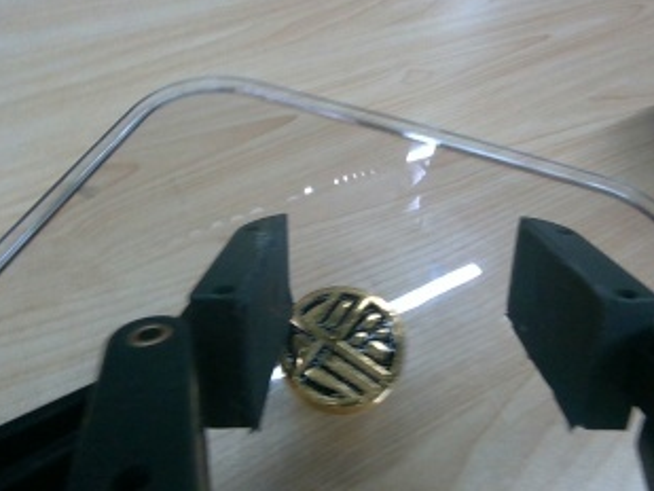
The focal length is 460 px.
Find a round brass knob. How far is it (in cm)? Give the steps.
Position in the image: (341, 350)
Endpoints: (332, 408), (357, 288)
Size in the image = √((357 - 332)² + (408 - 288)²) = 123 px
Physical size ≈ 3.2 cm
Depth = focal length × physical size / size in the image = 460 × 3.2 / 123 = 12.0 cm
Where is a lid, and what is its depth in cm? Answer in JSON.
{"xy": [229, 174], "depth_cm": 19.2}
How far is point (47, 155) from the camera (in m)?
0.190
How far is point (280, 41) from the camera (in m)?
0.254
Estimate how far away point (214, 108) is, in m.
0.215
